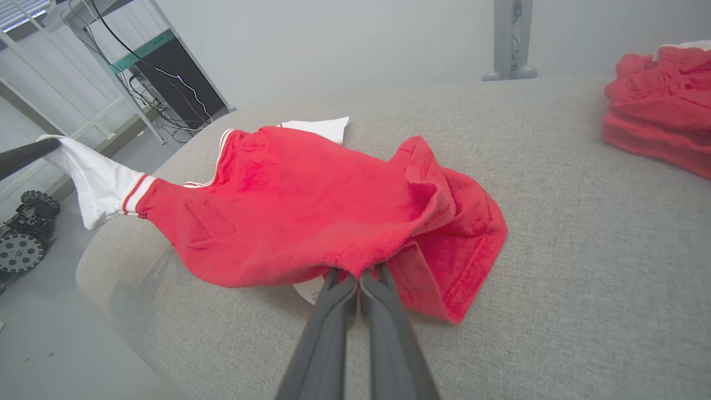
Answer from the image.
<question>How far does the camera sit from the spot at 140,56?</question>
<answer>Depth: 1.232 m.</answer>
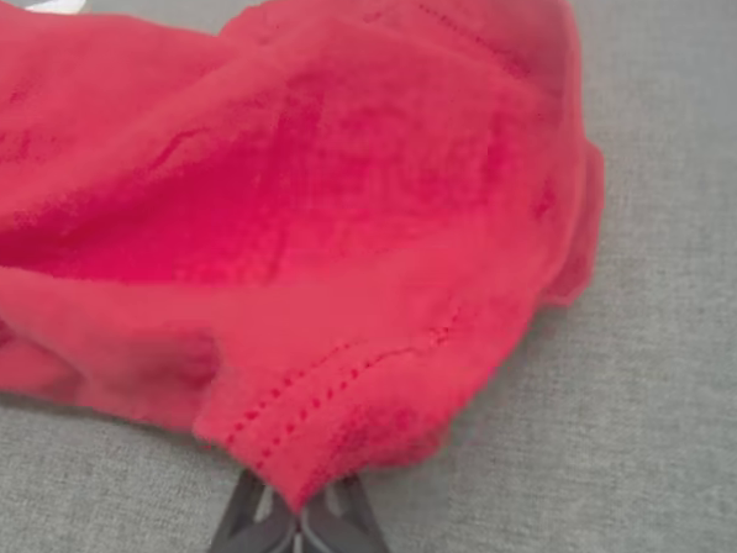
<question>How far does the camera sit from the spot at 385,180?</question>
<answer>Depth: 0.158 m.</answer>
